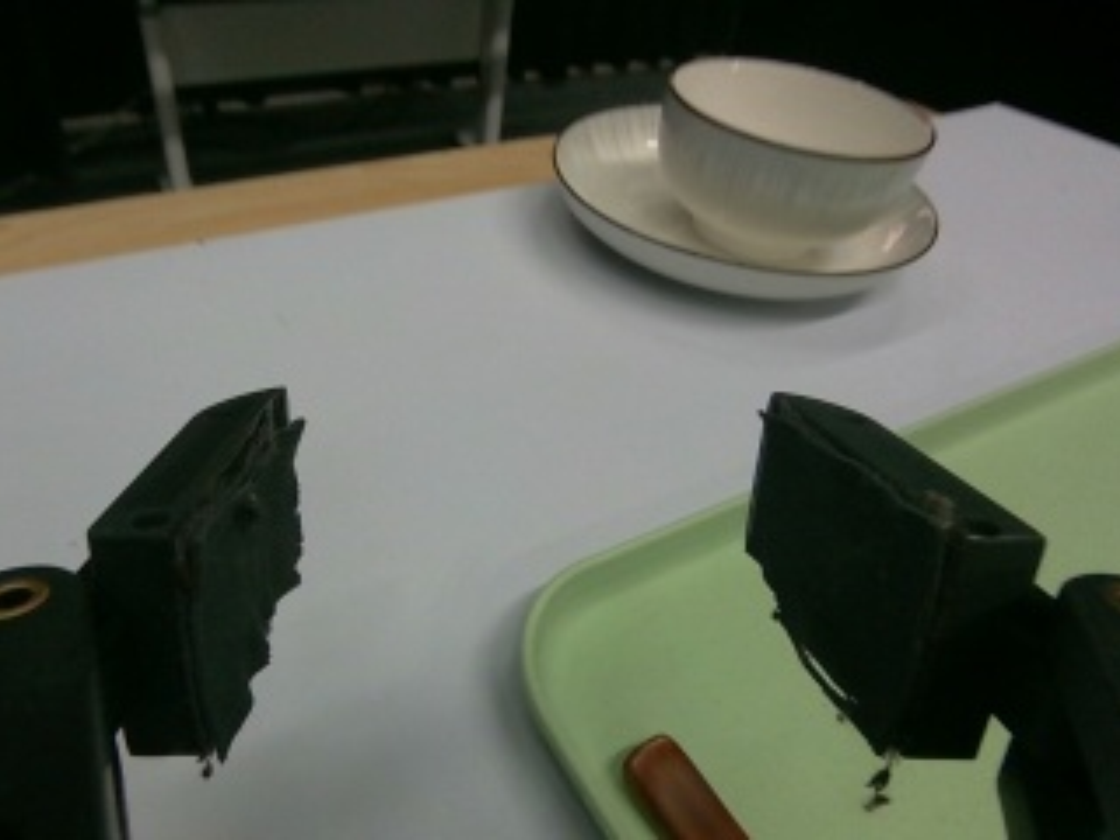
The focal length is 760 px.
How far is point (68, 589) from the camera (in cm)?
6.8
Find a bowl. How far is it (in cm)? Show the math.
Pixel: (792, 148)
Endpoints: (659, 141), (911, 183)
Size in pixels = √((911 − 659)² + (183 − 141)²) = 255 px
True size ≈ 10.3 cm
Distance from the camera = focal length × true size ÷ size in pixels = 760 × 10.3 ÷ 255 = 30.7 cm
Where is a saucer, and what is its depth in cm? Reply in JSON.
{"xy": [607, 162], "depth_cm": 40.7}
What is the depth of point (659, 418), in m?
0.277
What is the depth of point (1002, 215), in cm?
42.9
